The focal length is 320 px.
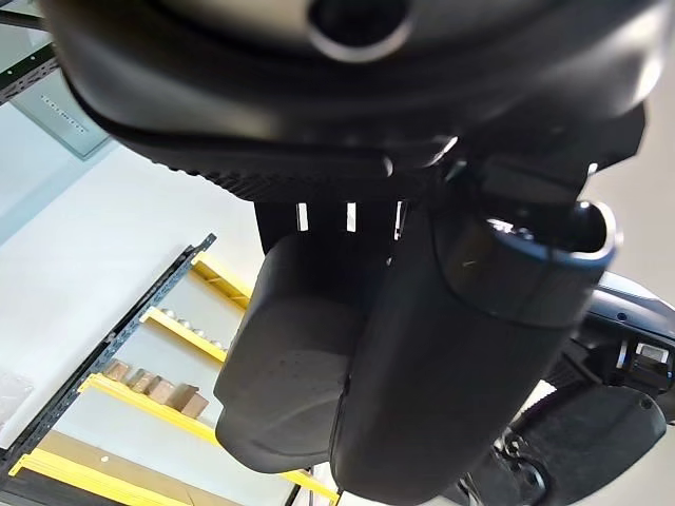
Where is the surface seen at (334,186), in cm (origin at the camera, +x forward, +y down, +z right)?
(7.9, -2.0, -0.4)

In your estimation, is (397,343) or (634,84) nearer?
(634,84)

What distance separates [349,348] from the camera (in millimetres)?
102

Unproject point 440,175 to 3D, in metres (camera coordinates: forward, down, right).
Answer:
(0.065, -0.019, 0.018)

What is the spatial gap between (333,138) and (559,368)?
0.649 ft

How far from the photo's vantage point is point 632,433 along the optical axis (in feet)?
0.54

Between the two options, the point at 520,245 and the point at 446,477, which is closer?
the point at 520,245

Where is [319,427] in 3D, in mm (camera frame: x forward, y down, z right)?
(131, 65, -13)

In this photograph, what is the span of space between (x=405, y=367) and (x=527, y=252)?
4.0cm

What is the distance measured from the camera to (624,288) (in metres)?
0.19

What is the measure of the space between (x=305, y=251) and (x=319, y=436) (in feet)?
0.27

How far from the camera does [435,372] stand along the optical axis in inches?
3.04

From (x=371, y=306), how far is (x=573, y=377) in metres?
0.16

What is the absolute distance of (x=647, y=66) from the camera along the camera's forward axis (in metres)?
0.05

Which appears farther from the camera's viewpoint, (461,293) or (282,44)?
(461,293)

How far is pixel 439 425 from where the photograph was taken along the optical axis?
8.4cm

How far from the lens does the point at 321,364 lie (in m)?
0.11

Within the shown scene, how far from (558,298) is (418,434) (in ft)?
0.17

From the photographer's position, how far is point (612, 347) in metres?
0.17

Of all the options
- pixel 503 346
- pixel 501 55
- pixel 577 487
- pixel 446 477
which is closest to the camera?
pixel 501 55

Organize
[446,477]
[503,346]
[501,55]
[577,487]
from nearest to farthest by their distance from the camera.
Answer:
[501,55]
[503,346]
[446,477]
[577,487]

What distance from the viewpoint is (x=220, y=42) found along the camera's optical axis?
0.159 ft

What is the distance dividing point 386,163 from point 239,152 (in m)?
0.03
